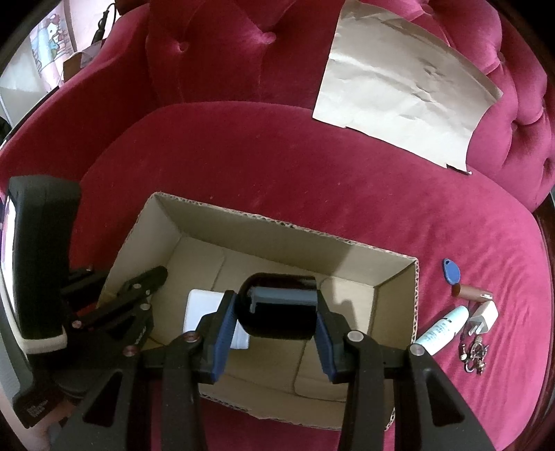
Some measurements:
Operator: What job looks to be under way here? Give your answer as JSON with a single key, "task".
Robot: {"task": "picking up or placing an object in a cardboard box"}
Operator: Which is farther out, the blue tag at (x=451, y=272) or the white tube at (x=442, y=328)?
Robot: The blue tag.
Operator: Could you estimate how far the open brown cardboard box at (x=312, y=239) is from the camera?
Robot: Around 141 mm.
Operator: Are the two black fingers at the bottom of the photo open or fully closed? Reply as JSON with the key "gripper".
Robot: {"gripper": "open"}
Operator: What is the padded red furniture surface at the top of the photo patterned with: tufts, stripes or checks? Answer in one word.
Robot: Tufts
Operator: How far back from the lens is the spot at (x=278, y=305)?
Robot: Around 95 mm.
Operator: Depth estimate for point (x=231, y=367), please.
Robot: Around 153 mm.
